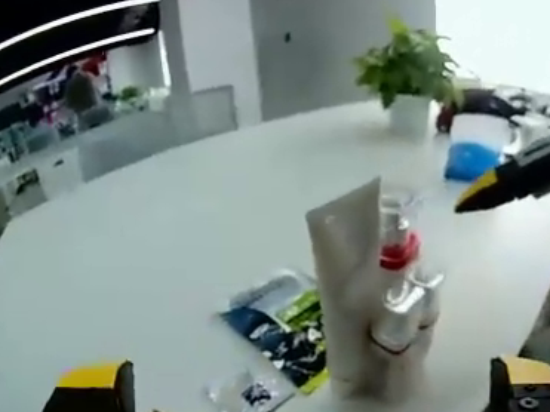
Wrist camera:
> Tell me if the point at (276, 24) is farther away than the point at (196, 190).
yep
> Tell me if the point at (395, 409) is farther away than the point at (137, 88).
nope
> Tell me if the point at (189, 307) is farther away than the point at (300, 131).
nope
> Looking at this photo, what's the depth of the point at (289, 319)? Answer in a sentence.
Looking through the camera, the point at (289, 319) is about 0.323 m away.
